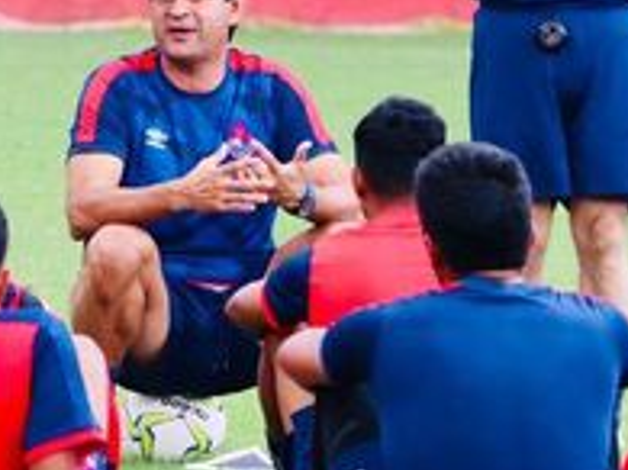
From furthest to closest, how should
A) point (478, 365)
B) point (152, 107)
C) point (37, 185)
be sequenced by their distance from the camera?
point (37, 185)
point (152, 107)
point (478, 365)

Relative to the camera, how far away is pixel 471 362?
570 inches

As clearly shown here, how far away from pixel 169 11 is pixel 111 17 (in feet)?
109

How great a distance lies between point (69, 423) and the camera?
14743 millimetres

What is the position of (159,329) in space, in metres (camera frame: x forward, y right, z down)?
(20.35, -0.42, 0.26)

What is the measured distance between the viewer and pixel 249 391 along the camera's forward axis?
23089 mm

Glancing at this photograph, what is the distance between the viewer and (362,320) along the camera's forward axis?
48.7 ft

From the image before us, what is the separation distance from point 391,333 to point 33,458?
74 centimetres

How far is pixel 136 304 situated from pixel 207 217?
0.72 metres

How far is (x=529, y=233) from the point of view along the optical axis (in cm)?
1474

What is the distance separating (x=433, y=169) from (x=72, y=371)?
33.7 inches

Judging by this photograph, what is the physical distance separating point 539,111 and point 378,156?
15.9 ft

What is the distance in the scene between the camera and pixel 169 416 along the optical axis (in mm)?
21022

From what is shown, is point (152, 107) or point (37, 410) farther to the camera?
point (152, 107)

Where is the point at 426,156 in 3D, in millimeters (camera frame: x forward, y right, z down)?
(15858, 239, -167)

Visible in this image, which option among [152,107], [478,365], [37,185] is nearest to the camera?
[478,365]

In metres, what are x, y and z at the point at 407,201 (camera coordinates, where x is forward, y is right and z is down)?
(17.21, 0.21, -0.08)

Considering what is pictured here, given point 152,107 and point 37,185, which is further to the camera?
point 37,185

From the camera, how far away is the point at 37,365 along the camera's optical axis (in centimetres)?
1479

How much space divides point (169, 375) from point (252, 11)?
109 ft

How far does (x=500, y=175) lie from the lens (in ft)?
47.6

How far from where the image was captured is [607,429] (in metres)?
14.7
